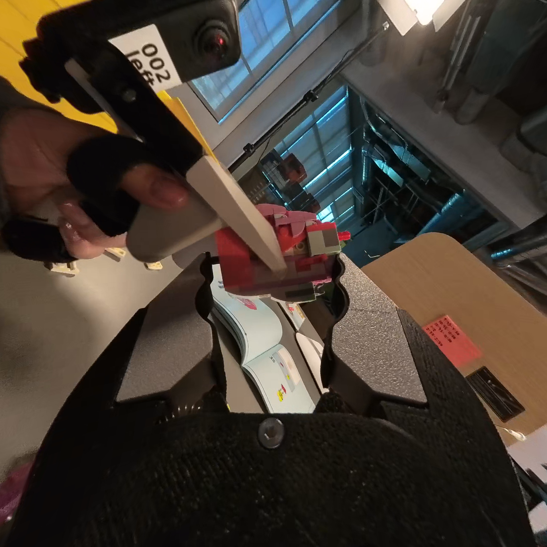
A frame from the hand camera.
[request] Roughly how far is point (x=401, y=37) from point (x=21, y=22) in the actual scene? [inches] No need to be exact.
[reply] 159 inches
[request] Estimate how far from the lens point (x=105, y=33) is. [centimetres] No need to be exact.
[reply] 12 centimetres
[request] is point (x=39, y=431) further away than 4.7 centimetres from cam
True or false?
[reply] true
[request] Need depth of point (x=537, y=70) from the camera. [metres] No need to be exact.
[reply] 1.93 metres
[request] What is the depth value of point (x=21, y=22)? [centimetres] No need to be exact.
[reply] 18 centimetres
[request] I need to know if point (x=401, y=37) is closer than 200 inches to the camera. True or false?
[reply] true
